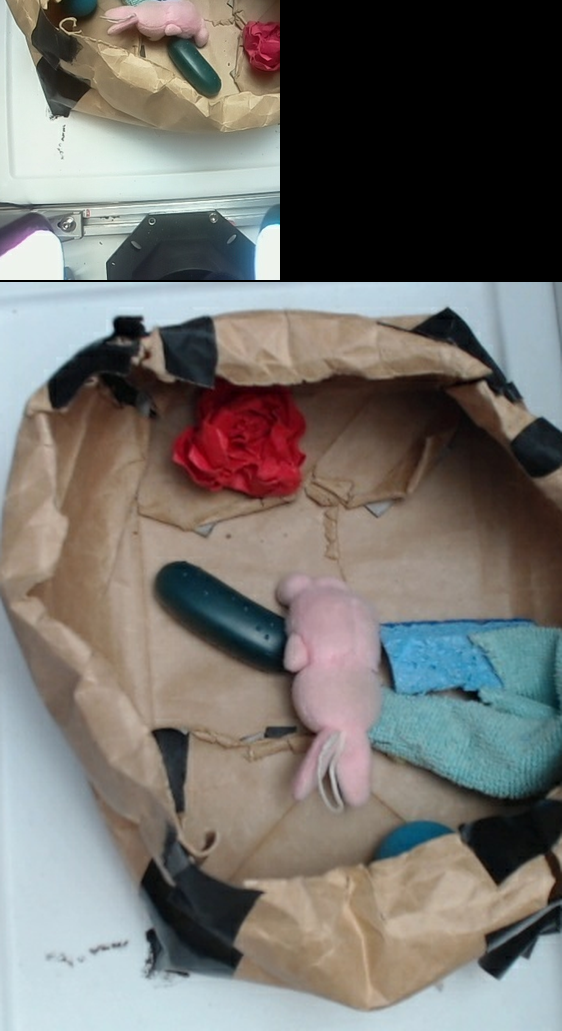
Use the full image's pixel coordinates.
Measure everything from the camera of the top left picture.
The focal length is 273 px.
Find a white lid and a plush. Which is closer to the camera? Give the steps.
White lid: pixel (171, 168), depth ≈ 28.4 cm
Plush: pixel (160, 19), depth ≈ 25.5 cm
Compare the depths: 25.5 < 28.4
Closer: plush
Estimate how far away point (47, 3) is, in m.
0.169
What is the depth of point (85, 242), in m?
0.286
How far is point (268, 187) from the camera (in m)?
0.281
